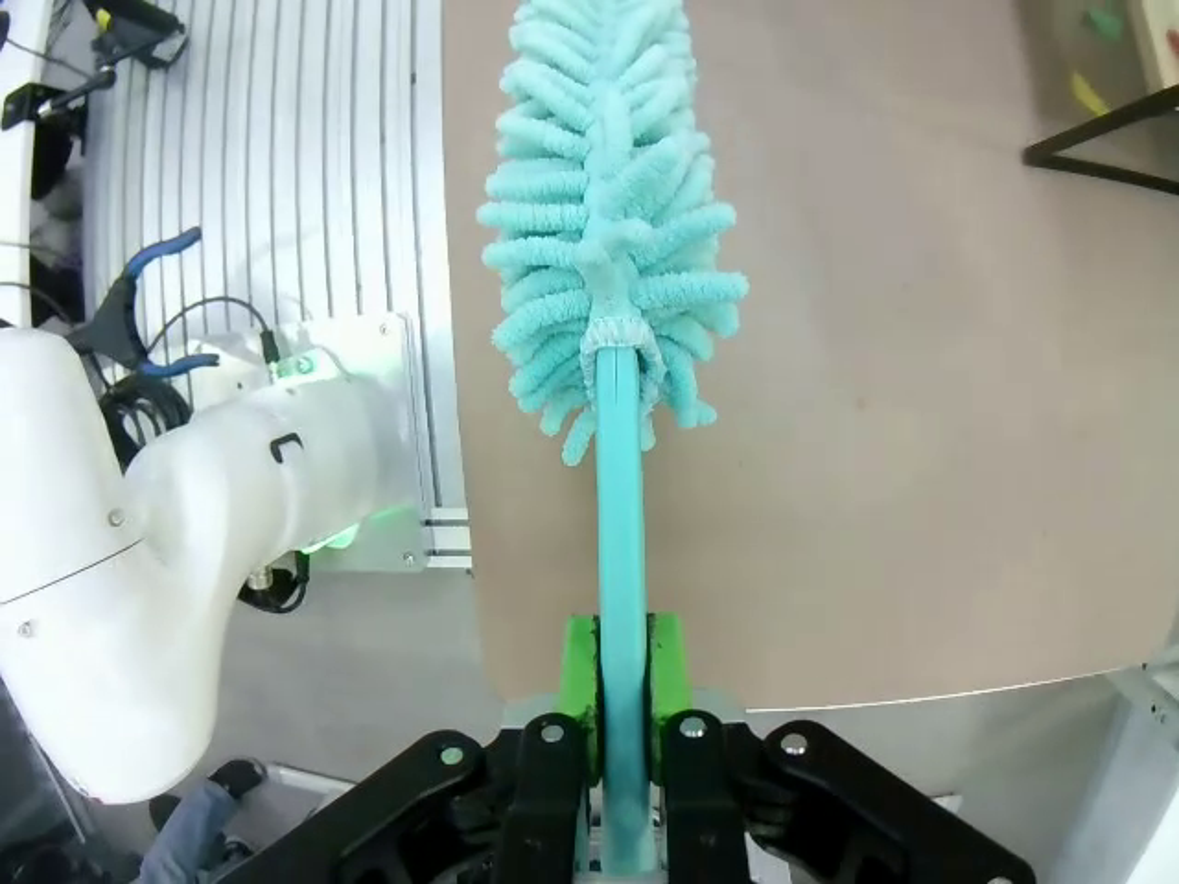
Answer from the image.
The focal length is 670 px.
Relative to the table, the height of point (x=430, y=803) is 0.35 meters.
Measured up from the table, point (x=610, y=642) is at 0.30 meters.
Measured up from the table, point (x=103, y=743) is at 0.24 meters.
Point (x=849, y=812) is 0.35 meters above the table.
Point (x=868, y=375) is 0.00 meters above the table.
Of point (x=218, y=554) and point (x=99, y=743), point (x=218, y=554) is lower.
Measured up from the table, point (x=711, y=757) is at 0.33 meters.
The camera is 0.42 meters above the table.
